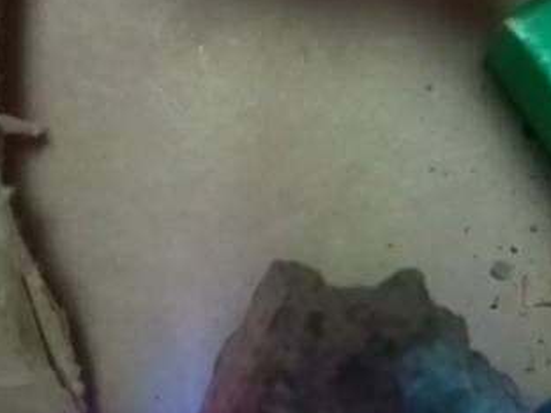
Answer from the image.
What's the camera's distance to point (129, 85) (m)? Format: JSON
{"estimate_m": 0.067}
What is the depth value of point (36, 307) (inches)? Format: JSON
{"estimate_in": 2.5}
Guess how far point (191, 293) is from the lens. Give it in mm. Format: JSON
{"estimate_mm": 65}
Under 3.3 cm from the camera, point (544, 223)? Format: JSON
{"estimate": false}
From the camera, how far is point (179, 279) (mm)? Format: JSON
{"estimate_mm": 65}
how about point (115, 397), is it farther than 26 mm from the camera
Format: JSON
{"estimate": true}
